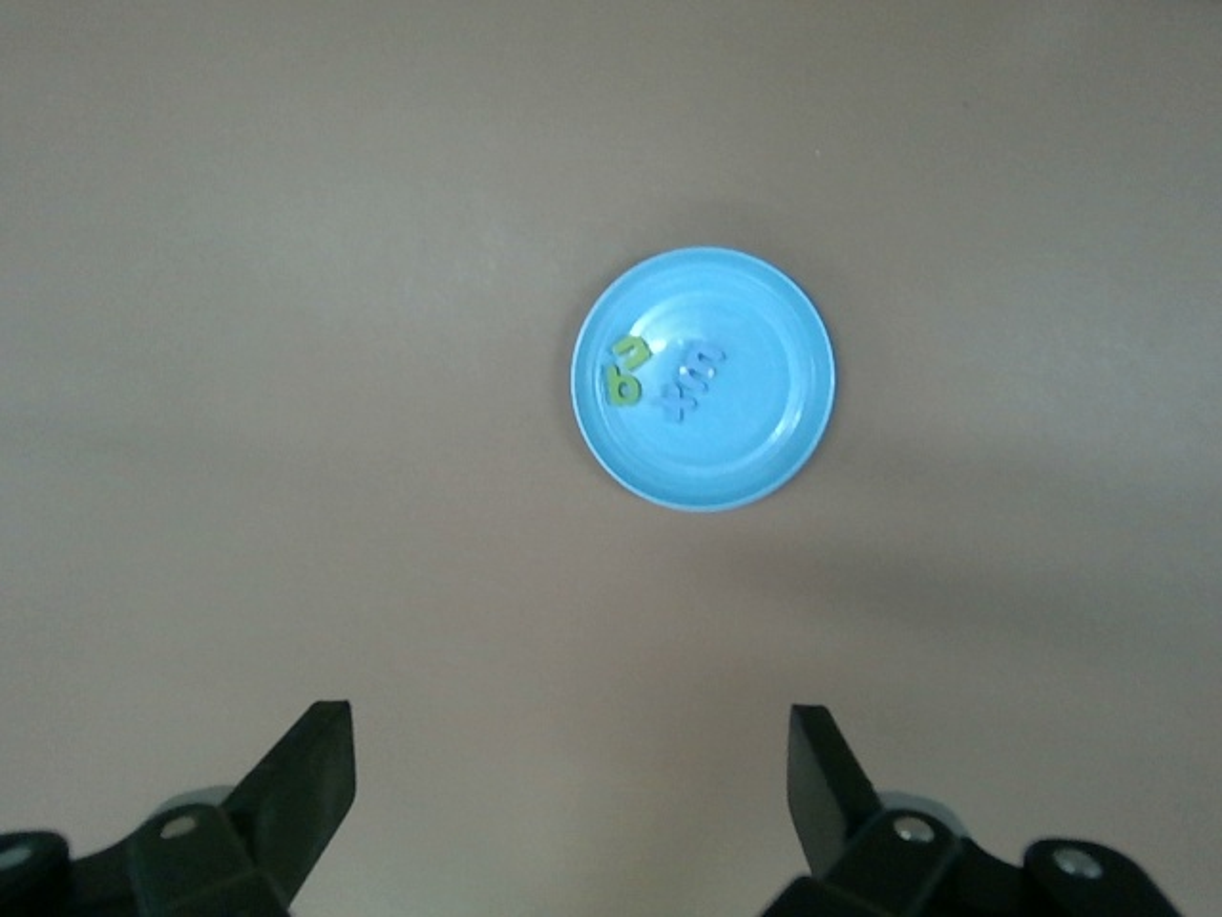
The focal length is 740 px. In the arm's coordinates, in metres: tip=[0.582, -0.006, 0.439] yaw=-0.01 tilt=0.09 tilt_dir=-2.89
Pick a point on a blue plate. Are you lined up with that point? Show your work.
Blue plate: at (701, 358)
Spot straight below the gripper: (651, 485)
Offset right in the picture ≈ 0.040 m
Offset up in the picture ≈ 0.097 m
Picture right, in the arm's axes = (cos(yaw), sin(yaw)) = (cos(-0.01), sin(-0.01)) = (1.000, -0.010)
Picture up, in the arm's axes = (-sin(yaw), cos(yaw)) = (0.010, 1.000)
Move = offset right × picture right + offset up × picture up = 0.040 × (1.000, -0.010) + 0.097 × (0.010, 1.000) = (0.041, 0.097) m
Target = tip + move = (0.582, -0.006) + (0.041, 0.097) = (0.623, 0.091) m
Length of the move = √(0.041² + 0.097²) = 0.105 m
Lined up (within 0.02 m)? 0.105 ≥ 0.02, so no
